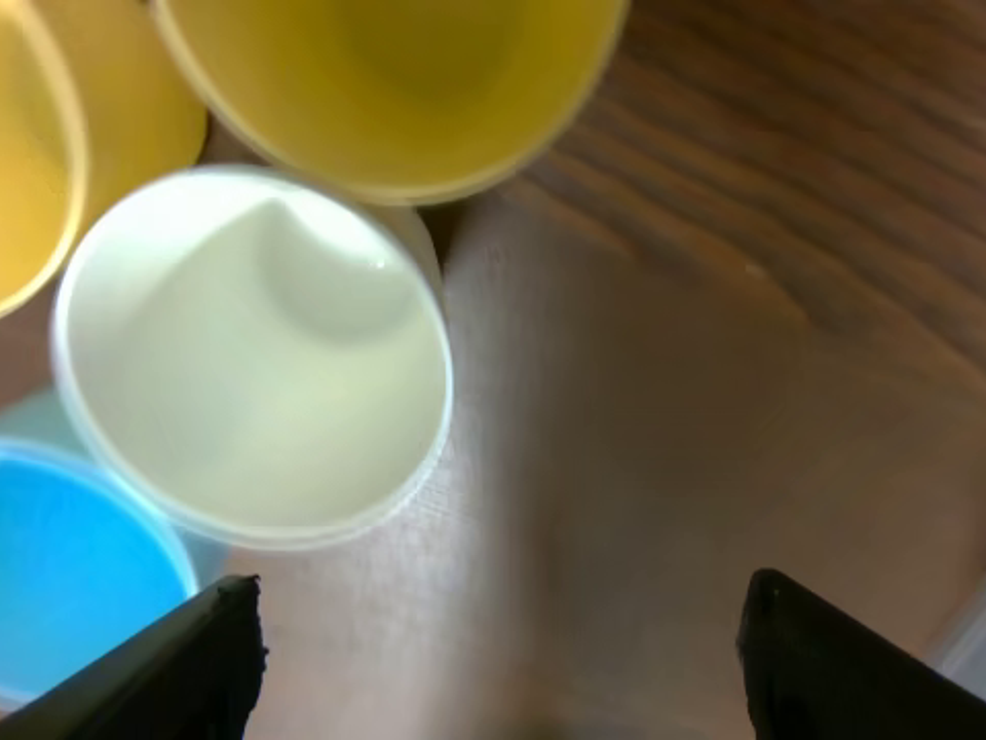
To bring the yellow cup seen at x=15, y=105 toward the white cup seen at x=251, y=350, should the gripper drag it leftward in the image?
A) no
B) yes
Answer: A) no
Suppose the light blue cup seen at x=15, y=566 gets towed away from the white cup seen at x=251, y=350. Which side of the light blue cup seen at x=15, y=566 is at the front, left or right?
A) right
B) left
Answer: B) left
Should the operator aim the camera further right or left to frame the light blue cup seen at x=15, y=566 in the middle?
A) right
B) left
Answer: B) left
